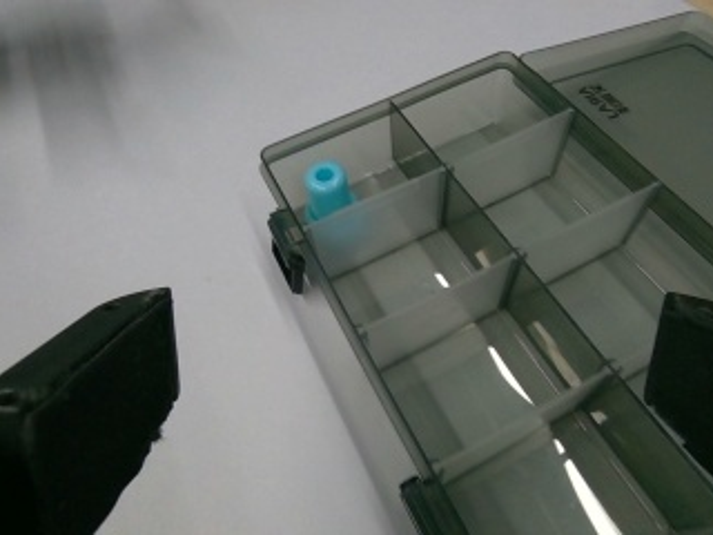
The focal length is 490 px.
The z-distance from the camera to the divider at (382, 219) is 20.3 centimetres.
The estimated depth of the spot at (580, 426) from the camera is 17.4 centimetres.
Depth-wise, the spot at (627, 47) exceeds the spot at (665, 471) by 11.7 centimetres.
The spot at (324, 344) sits 20.7 centimetres from the camera.
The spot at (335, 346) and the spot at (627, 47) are 22.5 centimetres apart.
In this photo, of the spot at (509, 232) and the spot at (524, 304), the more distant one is the spot at (509, 232).
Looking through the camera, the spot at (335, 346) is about 20.6 centimetres away.
